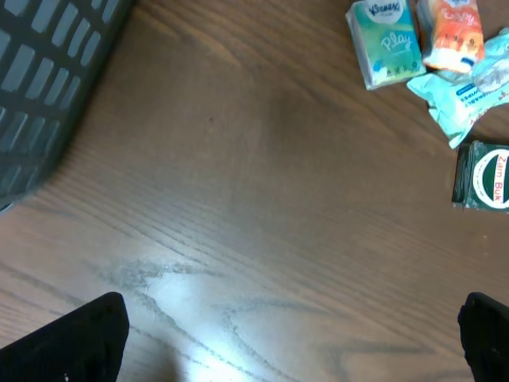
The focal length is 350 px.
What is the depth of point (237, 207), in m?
0.32
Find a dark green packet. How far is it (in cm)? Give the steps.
Location: (494, 165)
Endpoints: (487, 209), (496, 144)
Size in pixels = sqrt((496 - 487)^2 + (209 - 144)^2) = 66 px
Actual size: about 6.2 cm
Depth = focal length * actual size / size in pixels = 350 * 6.2 / 66 = 32.9 cm
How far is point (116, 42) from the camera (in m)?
0.30
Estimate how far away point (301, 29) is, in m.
0.32
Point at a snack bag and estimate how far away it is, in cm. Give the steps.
Location: (450, 21)
Endpoints: (423, 36), (483, 36)
Size in pixels = 483 - 423 = 60 px
Actual size: about 4.9 cm
Depth = focal length * actual size / size in pixels = 350 * 4.9 / 60 = 28.6 cm
